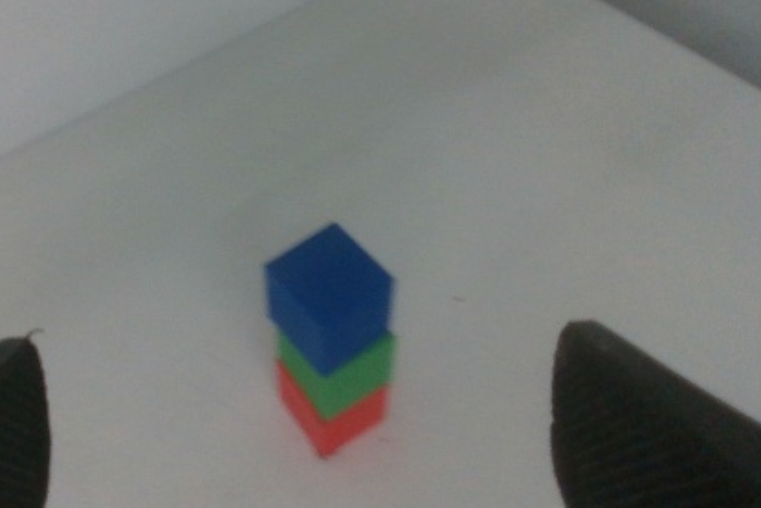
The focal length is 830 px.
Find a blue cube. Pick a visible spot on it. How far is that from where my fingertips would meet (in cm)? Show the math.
Where the fingertips would meet: at (308, 381), depth ≈ 11.9 cm
Blue cube: at (329, 285), depth ≈ 42.9 cm
Ahead = object depth - fingertip depth = 42.9 - 11.9 = 31.0 cm
Right of the fingertips ≈ 2.1 cm
Down from the fingertips ≈ 2.5 cm
Straight-line distance = √(ahead² + right² + down²) = √(31.0² + 2.1² + 2.5²) = 31.2 cm
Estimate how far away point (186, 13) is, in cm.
74.5
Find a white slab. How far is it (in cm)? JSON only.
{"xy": [569, 178], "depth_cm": 65.1}
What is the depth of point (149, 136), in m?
0.72
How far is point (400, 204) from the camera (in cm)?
64.8
